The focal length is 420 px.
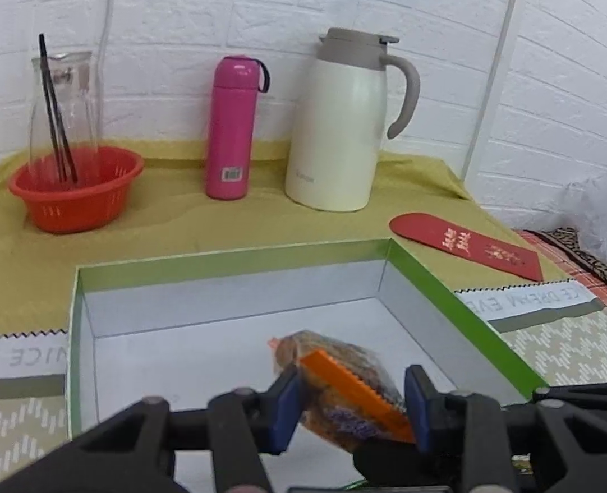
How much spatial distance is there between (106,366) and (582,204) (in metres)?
1.06

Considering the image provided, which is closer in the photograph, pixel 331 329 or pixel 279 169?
pixel 331 329

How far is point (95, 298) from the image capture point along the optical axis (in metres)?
0.29

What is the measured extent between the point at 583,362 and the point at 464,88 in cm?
54.4

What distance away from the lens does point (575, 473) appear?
5.1 centimetres

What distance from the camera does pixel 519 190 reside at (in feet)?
2.83

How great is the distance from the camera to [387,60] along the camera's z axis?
1.696 feet

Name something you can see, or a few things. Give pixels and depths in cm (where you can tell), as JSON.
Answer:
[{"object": "clear glass carafe", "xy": [63, 108]}, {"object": "red envelope", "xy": [464, 244], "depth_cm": 55.9}, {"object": "shallow green-edged box", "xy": [464, 304]}, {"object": "cream thermal jug", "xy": [338, 125], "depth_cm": 54.9}, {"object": "yellow-clothed table", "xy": [173, 215], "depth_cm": 52.7}, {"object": "snack packet", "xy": [341, 383], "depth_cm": 13.1}]

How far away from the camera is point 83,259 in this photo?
40.9 cm

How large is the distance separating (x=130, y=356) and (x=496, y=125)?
76.3cm

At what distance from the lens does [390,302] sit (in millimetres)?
392

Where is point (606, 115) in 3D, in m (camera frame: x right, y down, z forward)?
(0.755, -0.355, 0.821)

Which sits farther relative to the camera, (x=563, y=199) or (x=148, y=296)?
(x=563, y=199)

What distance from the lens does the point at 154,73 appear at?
544 millimetres

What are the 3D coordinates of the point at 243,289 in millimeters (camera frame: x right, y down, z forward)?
(-50, 35, 346)

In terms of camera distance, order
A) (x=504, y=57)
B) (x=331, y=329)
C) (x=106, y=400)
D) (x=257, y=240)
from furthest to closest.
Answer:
(x=504, y=57) > (x=257, y=240) > (x=331, y=329) > (x=106, y=400)

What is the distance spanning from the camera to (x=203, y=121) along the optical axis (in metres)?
0.60

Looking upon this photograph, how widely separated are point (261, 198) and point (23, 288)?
361mm
